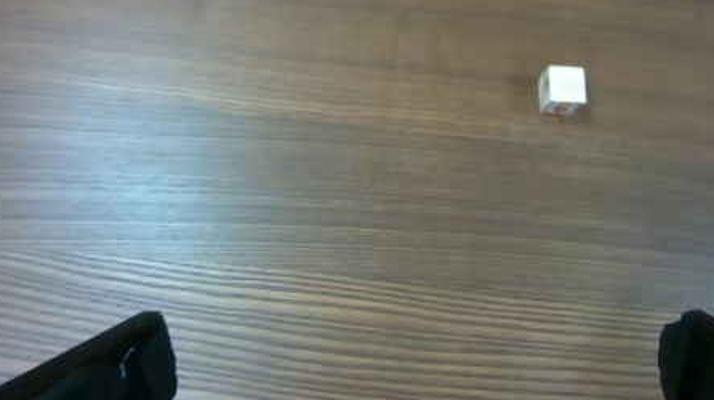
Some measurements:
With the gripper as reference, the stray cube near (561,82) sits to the right.
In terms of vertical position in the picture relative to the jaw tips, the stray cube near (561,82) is further up.
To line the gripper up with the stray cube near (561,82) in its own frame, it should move 4 in to the right and 2 in down.
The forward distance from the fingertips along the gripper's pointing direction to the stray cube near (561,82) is 13 in.
